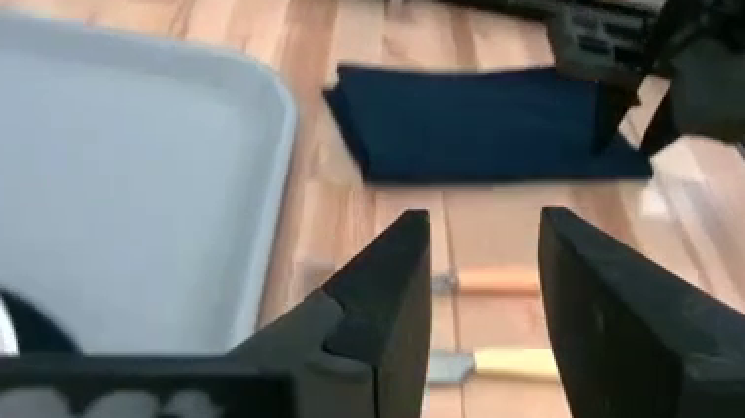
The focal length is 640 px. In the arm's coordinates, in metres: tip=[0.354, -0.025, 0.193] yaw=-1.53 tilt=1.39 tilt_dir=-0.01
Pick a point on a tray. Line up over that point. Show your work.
Tray: at (67, 146)
Going straight down, the gripper lands: below the picture
Gap right in the picture ≈ -0.188 m
Gap up in the picture ≈ 0.226 m
Picture right, in the arm's axes = (cos(yaw), sin(yaw)) = (cos(-1.53), sin(-1.53)) = (0.041, -0.999)
Picture up, in the arm's axes = (-sin(yaw), cos(yaw)) = (0.999, 0.041)
Move = gap right × picture right + gap up × picture up = -0.188 × (0.041, -0.999) + 0.226 × (0.999, 0.041) = (0.218, 0.197) m
Goal = tip + move = (0.354, -0.025) + (0.218, 0.197) = (0.572, 0.172) m
Length of the move = √(0.218² + 0.197²) = 0.294 m
Lined up to begin with (within 0.02 m)? 0.294 ≥ 0.02, so no
